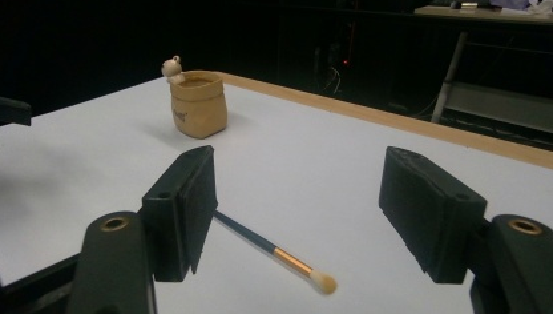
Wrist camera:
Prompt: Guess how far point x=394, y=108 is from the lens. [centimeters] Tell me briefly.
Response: Along the camera's viewing axis, point x=394, y=108 is 188cm out.

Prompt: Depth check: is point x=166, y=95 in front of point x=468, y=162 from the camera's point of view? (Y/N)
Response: N

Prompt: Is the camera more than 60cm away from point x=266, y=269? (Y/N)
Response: N

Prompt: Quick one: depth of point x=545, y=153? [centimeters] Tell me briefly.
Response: Point x=545, y=153 appears at a camera distance of 39cm.

